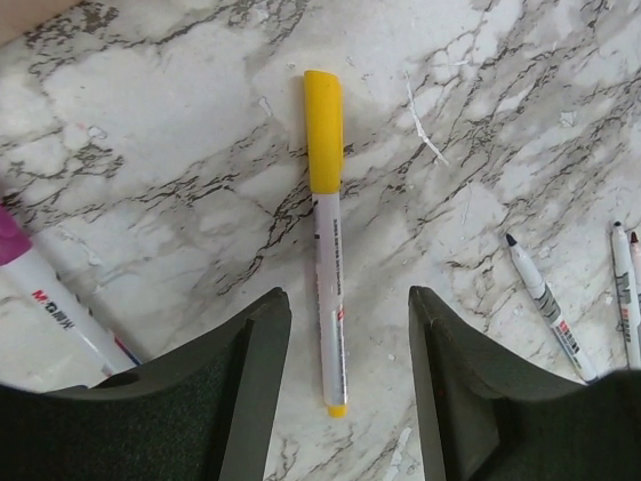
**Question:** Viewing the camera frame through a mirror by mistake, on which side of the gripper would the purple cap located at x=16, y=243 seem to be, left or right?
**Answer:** right

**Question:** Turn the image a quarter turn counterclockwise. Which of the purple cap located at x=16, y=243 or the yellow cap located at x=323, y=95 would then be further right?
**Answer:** the purple cap

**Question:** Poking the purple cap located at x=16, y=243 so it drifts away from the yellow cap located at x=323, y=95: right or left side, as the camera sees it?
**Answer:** right

